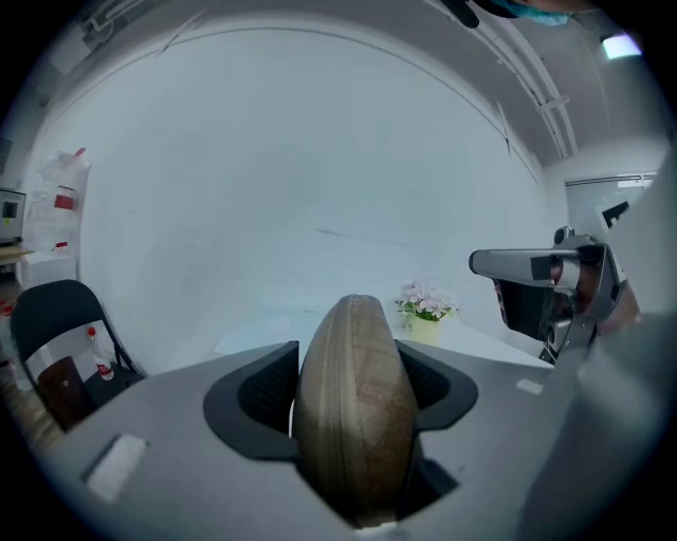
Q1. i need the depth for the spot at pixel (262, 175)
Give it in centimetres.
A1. Around 39.7 cm

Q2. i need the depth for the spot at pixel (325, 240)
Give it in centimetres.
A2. Around 46.6 cm

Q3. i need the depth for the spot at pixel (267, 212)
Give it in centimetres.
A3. Around 41.6 cm

